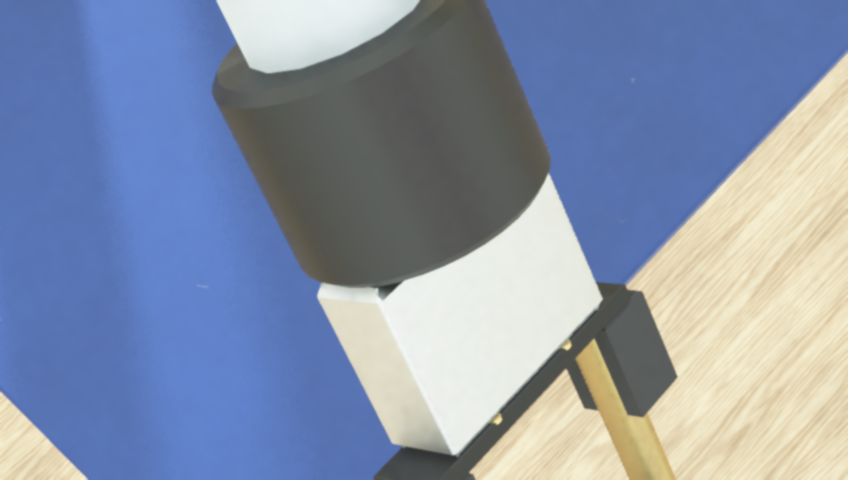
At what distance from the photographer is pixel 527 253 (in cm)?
48.8

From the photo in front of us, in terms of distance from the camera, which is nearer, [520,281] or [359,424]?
[520,281]

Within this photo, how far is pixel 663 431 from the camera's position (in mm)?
1409

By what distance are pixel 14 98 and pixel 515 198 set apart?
0.374 m

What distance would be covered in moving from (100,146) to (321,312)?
0.121 metres

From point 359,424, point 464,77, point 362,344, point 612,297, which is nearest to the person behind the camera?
point 464,77

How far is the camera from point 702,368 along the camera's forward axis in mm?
1420

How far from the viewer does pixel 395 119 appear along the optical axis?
0.426 m

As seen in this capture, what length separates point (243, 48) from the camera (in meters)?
0.445

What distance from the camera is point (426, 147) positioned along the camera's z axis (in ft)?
1.414

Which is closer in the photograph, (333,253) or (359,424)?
(333,253)

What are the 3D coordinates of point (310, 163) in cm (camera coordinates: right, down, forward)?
(-2.8, -1.9, 43.3)

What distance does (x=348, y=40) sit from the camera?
429mm

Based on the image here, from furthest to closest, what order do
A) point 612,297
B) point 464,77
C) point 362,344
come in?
point 612,297
point 362,344
point 464,77

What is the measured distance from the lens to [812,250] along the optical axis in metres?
1.439

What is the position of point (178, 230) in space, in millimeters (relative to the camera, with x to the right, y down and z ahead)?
(-105, -4, 747)

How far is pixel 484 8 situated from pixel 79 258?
0.345 m

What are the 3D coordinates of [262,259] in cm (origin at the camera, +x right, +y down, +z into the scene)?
(-6.9, 0.8, 74.4)

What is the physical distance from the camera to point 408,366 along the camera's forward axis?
460 millimetres

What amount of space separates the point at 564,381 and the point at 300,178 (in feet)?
3.278

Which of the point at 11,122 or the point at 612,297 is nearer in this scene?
the point at 612,297

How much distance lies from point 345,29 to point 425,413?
10.8 cm

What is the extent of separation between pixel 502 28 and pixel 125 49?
0.541 feet
